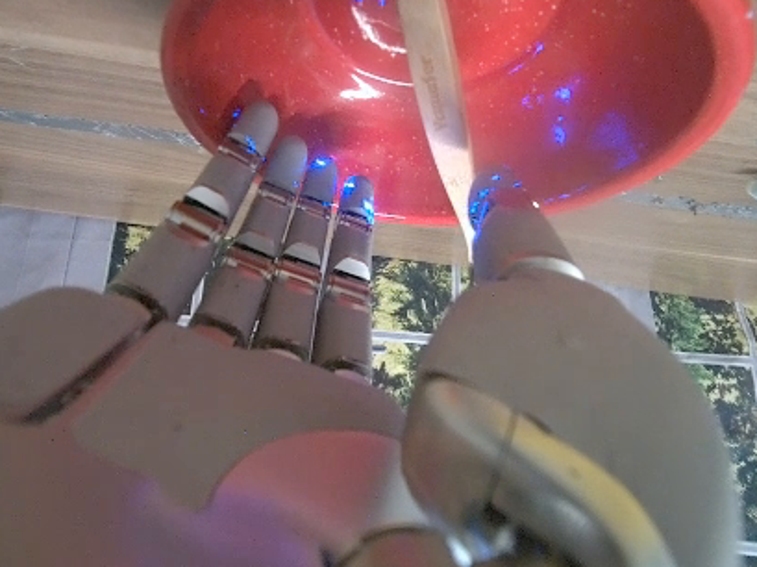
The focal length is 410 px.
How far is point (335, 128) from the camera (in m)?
0.188
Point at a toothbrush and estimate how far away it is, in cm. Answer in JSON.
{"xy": [430, 63], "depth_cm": 13.8}
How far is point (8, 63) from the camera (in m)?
0.223
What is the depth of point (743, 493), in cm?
49.5
